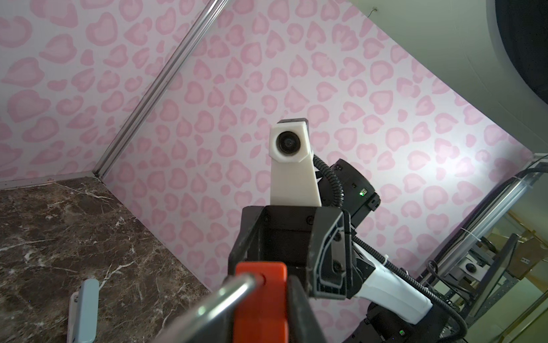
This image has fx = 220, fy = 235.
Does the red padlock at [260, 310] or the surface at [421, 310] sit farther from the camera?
the surface at [421, 310]

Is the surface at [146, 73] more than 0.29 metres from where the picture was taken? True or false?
true

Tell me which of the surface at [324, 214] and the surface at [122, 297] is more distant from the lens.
the surface at [122, 297]

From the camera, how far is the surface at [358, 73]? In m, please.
~0.714 metres

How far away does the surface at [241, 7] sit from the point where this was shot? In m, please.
~0.695 metres

